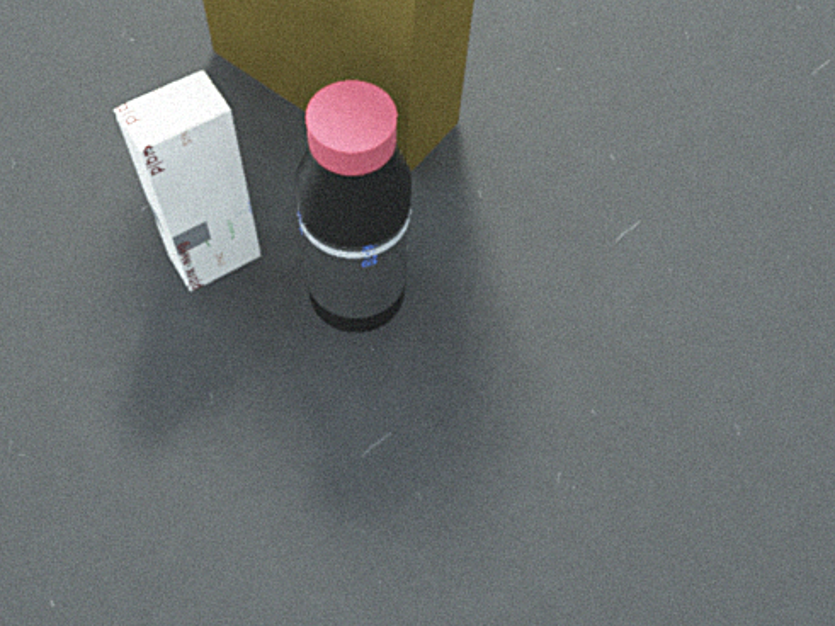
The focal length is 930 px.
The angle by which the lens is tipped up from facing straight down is 26 degrees.
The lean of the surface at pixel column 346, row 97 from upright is 90 degrees.
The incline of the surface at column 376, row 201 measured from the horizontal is 71 degrees.
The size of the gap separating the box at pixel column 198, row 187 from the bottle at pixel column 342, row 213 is 25 mm.
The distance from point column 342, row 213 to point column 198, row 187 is 66 mm.
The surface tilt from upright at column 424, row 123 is 0 degrees.
